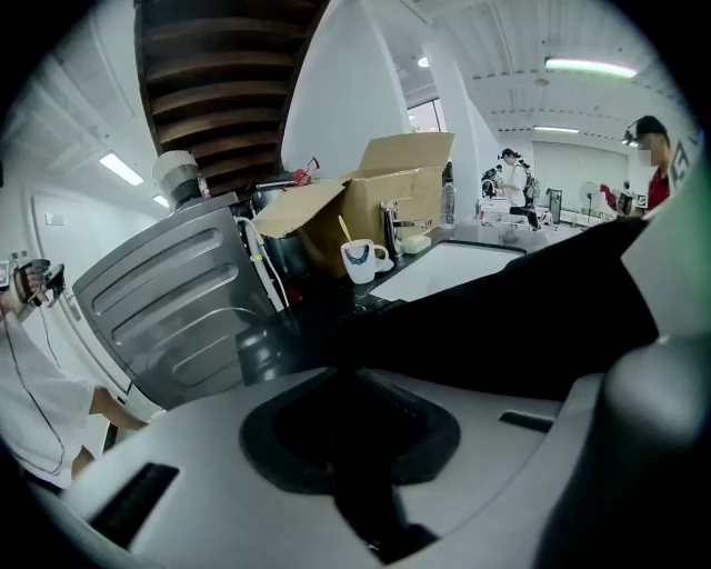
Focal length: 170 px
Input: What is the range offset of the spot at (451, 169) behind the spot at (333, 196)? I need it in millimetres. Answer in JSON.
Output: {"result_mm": 1008}
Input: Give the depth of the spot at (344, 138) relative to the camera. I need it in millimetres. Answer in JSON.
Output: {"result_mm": 1097}
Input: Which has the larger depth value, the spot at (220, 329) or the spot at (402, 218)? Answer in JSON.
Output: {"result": "spot at (402, 218)"}
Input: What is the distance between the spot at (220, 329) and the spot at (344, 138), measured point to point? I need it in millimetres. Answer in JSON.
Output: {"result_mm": 1505}
